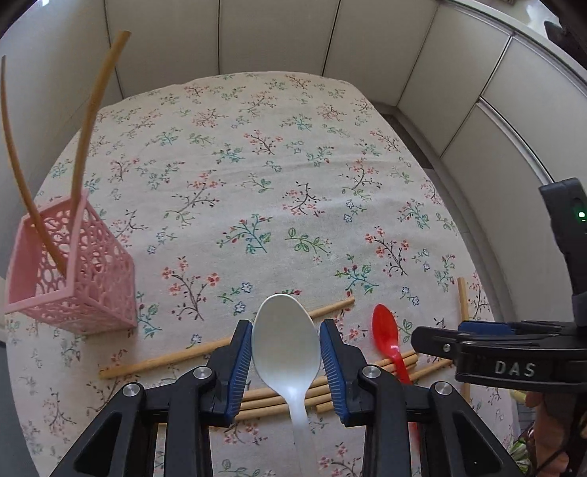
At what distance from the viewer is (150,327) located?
174 millimetres

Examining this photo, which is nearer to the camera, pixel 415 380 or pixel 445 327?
pixel 415 380

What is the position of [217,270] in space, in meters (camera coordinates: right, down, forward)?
(-0.068, 0.028, 0.210)

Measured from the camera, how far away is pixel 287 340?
0.115 m

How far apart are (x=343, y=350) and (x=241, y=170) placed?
0.248 metres

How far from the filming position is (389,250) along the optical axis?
0.249 metres

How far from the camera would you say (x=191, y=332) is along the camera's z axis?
0.586 ft

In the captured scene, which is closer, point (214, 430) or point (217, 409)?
point (217, 409)

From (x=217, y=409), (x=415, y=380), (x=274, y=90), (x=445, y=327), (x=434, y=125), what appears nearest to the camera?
(x=217, y=409)

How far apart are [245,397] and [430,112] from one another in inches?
43.60

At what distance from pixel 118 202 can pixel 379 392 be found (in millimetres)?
310

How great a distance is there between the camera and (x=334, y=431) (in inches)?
5.99

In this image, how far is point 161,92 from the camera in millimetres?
368

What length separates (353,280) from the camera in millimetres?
226

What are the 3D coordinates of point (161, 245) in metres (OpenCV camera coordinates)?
(-0.129, 0.004, 0.214)

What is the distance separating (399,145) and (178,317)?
39.8 centimetres

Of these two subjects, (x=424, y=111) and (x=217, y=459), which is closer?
(x=217, y=459)

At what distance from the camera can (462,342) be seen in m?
0.106

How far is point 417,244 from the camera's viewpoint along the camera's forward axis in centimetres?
26.0

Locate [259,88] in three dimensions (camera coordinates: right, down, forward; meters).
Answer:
(-0.061, -0.280, 0.390)

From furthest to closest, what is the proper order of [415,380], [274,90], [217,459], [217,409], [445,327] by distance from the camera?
[274,90] > [445,327] > [415,380] > [217,459] > [217,409]

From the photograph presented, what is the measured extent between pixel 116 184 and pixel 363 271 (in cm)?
31.4

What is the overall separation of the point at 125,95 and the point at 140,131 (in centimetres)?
69.6
